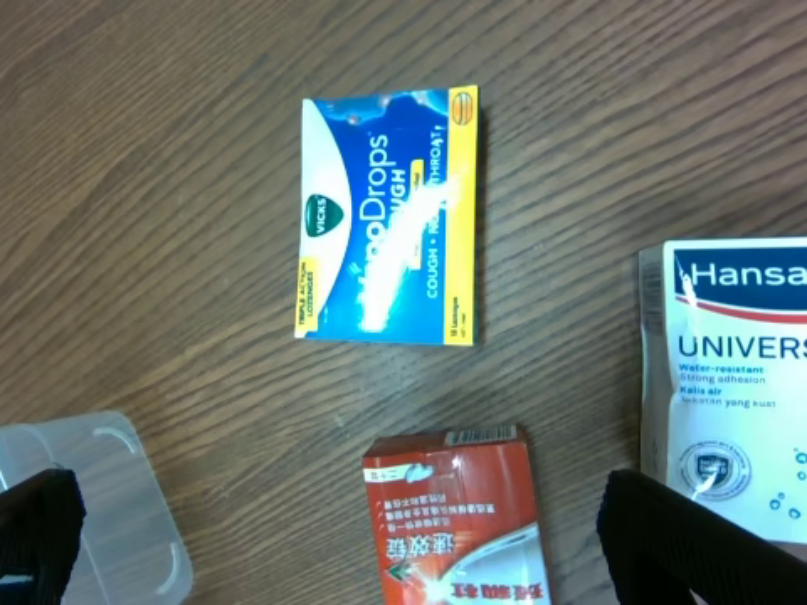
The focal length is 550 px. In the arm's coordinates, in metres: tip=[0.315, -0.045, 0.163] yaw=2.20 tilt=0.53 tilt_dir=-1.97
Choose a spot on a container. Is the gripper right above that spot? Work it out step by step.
Container: at (10, 451)
Where the gripper would land: (439, 379)
Offset right in the picture ≈ -0.163 m
Offset up in the picture ≈ -0.025 m
Picture right, in the arm's axes = (cos(yaw), sin(yaw)) = (cos(2.20), sin(2.20)) = (-0.589, 0.808)
Picture up, in the arm's axes = (-sin(yaw), cos(yaw)) = (-0.808, -0.589)
Move = offset right × picture right + offset up × picture up = -0.163 × (-0.589, 0.808) + (-0.025) × (-0.808, -0.589) = (0.116, -0.117) m
Target = tip + move = (0.315, -0.045) + (0.116, -0.117) = (0.431, -0.162) m
Length of the move = √(0.116² + (-0.117)²) = 0.165 m
Lined up (within 0.02 m)? 0.165 ≥ 0.02, so no
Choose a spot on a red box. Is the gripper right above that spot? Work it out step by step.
Red box: at (448, 479)
Where the gripper would land: (439, 379)
Offset right in the picture ≈ 0.007 m
Offset up in the picture ≈ -0.038 m
Picture right, in the arm's axes = (cos(yaw), sin(yaw)) = (cos(2.20), sin(2.20)) = (-0.589, 0.808)
Picture up, in the arm's axes = (-sin(yaw), cos(yaw)) = (-0.808, -0.589)
Move = offset right × picture right + offset up × picture up = 0.007 × (-0.589, 0.808) + (-0.038) × (-0.808, -0.589) = (0.027, 0.028) m
Target = tip + move = (0.315, -0.045) + (0.027, 0.028) = (0.342, -0.017) m
Length of the move = √(0.027² + 0.028²) = 0.039 m
Lined up (within 0.02 m)? 0.039 ≥ 0.02, so no
